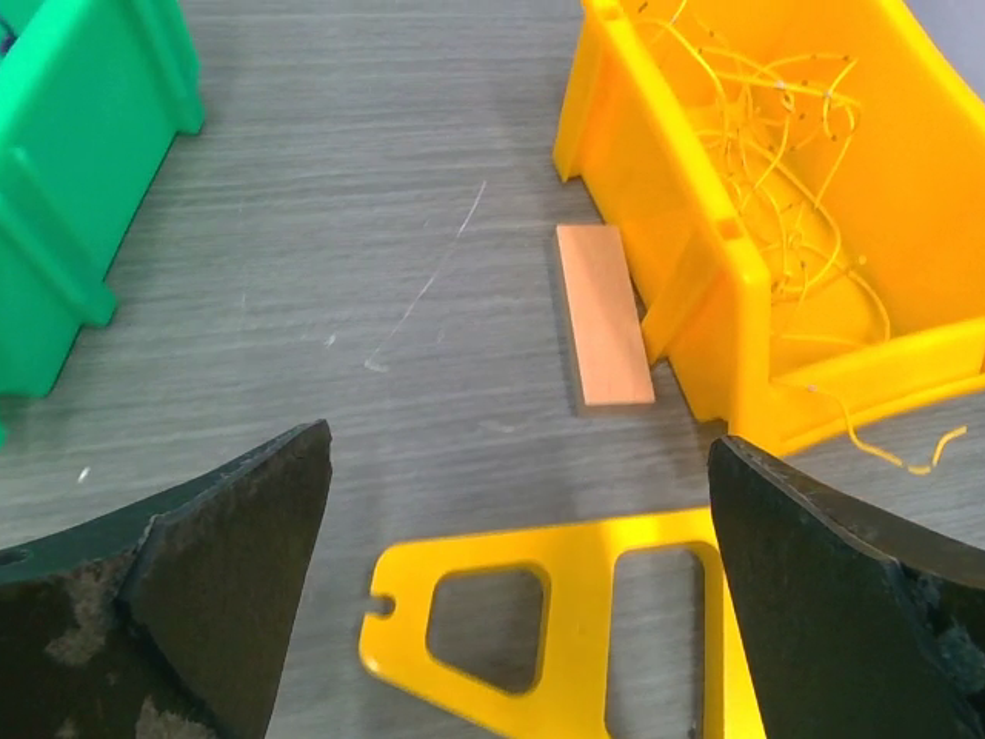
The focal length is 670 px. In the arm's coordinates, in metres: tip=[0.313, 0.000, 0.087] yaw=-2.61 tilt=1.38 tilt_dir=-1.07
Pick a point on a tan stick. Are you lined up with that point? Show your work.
Tan stick: at (604, 316)
Spot straight below the gripper: (492, 532)
Offset right in the picture ~ 0.038 m
Offset up in the picture ~ 0.076 m
Picture right, in the arm's axes = (cos(yaw), sin(yaw)) = (cos(-2.61), sin(-2.61)) = (-0.862, -0.507)
Picture up, in the arm's axes = (-sin(yaw), cos(yaw)) = (0.507, -0.862)
Move = offset right * picture right + offset up * picture up = 0.038 * (-0.862, -0.507) + 0.076 * (0.507, -0.862) = (0.006, -0.085) m
New position = tip + move = (0.313, 0.000) + (0.006, -0.085) = (0.319, -0.085) m
Length of the move = sqrt(0.006**2 + (-0.085)**2) = 0.085 m
Lined up (within 0.02 m)? 0.085 >= 0.02, so no
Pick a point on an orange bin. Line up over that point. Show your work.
Orange bin: at (950, 202)
Spot straight below the gripper: (492, 532)
Offset right in the picture ~ 0.154 m
Offset up in the picture ~ 0.106 m
Picture right, in the arm's axes = (cos(yaw), sin(yaw)) = (cos(-2.61), sin(-2.61)) = (-0.862, -0.507)
Picture up, in the arm's axes = (-sin(yaw), cos(yaw)) = (0.507, -0.862)
Move = offset right * picture right + offset up * picture up = 0.154 * (-0.862, -0.507) + 0.106 * (0.507, -0.862) = (-0.079, -0.169) m
New position = tip + move = (0.313, 0.000) + (-0.079, -0.169) = (0.234, -0.169) m
Length of the move = sqrt((-0.079)**2 + (-0.169)**2) = 0.187 m
Lined up before the move (within 0.02 m)? 0.187 >= 0.02, so no
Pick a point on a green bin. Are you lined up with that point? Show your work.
Green bin: at (11, 231)
Spot straight below the gripper: (492, 532)
Offset right in the picture ~ -0.132 m
Offset up in the picture ~ 0.056 m
Picture right, in the arm's axes = (cos(yaw), sin(yaw)) = (cos(-2.61), sin(-2.61)) = (-0.862, -0.507)
Picture up, in the arm's axes = (-sin(yaw), cos(yaw)) = (0.507, -0.862)
Move = offset right * picture right + offset up * picture up = -0.132 * (-0.862, -0.507) + 0.056 * (0.507, -0.862) = (0.142, 0.019) m
New position = tip + move = (0.313, 0.000) + (0.142, 0.019) = (0.455, 0.019) m
Length of the move = sqrt(0.142**2 + 0.019**2) = 0.143 m
Lined up (within 0.02 m)? 0.143 >= 0.02, so no
